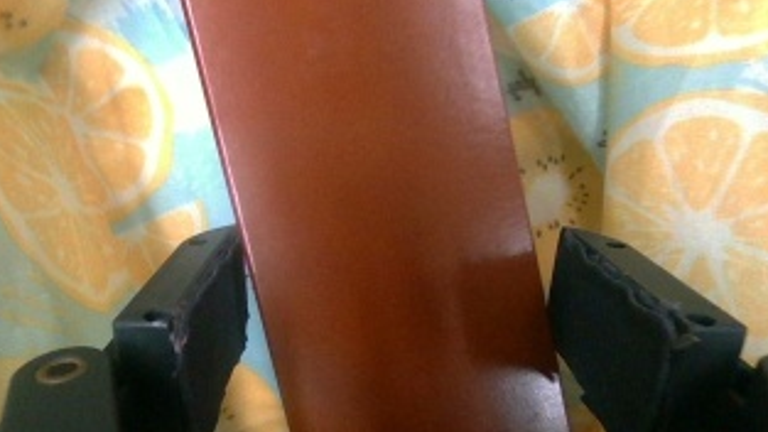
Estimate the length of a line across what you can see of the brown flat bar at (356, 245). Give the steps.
True size ~ 4.6 cm
Endpoints: (251, 268), (524, 209)
Size in the image = sqrt((524 - 251)**2 + (268 - 209)**2) = 279 px
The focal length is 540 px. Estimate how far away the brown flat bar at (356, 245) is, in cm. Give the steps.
Distance from the camera = focal length * true size / size in the image = 540 * 4.6 / 279 = 8.9 cm
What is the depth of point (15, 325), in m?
0.081
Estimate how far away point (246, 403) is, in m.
0.142
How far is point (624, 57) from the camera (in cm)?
11.0
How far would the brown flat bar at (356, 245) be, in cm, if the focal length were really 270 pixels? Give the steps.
Distance from the camera = focal length * true size / size in the image = 270 * 4.6 / 279 = 4.5 cm
